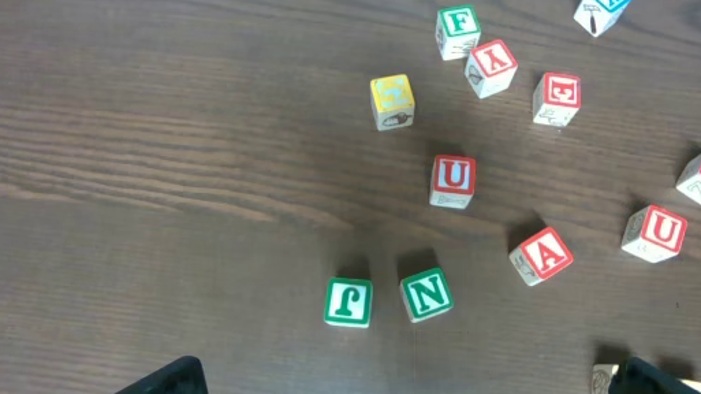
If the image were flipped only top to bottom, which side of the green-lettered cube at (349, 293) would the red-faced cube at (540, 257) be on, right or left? Right
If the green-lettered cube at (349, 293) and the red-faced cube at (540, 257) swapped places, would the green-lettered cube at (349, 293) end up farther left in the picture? No
